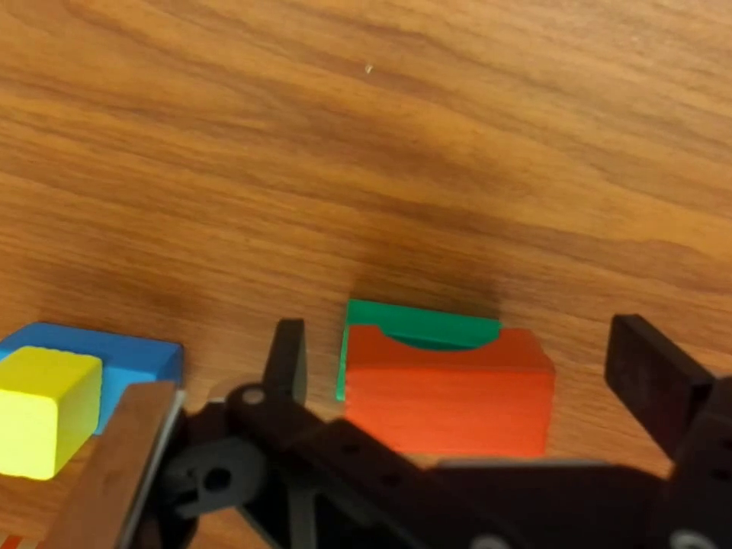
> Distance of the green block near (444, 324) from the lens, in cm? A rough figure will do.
About 21 cm from the camera.
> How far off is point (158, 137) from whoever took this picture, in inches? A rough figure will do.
Looks like 8 in.
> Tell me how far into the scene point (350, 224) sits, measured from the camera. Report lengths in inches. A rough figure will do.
Depth: 8 in.
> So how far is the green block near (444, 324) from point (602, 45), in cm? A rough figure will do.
That's roughly 11 cm.
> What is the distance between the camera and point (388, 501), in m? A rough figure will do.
The depth is 0.08 m.
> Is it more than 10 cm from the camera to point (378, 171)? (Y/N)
Y
